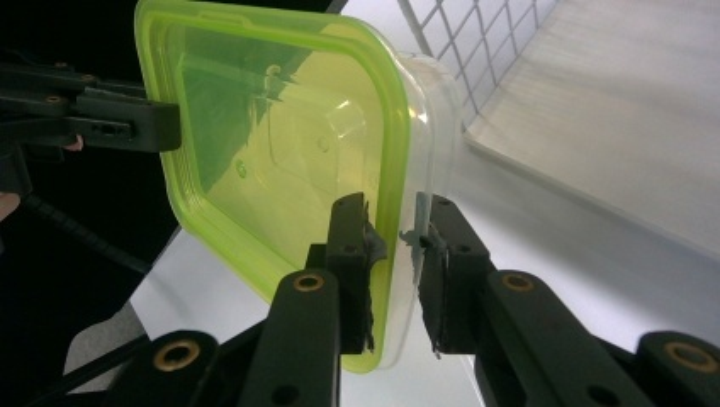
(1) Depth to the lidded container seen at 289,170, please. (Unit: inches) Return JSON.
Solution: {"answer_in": 6.9}
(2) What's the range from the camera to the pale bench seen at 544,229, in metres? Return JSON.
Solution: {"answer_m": 0.227}
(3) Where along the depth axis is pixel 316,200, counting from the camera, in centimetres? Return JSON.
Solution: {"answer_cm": 17.3}
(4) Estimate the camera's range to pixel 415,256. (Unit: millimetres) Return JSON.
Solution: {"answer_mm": 95}
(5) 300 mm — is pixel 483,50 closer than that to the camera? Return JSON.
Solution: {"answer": true}
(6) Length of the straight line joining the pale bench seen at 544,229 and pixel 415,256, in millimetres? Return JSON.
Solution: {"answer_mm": 165}
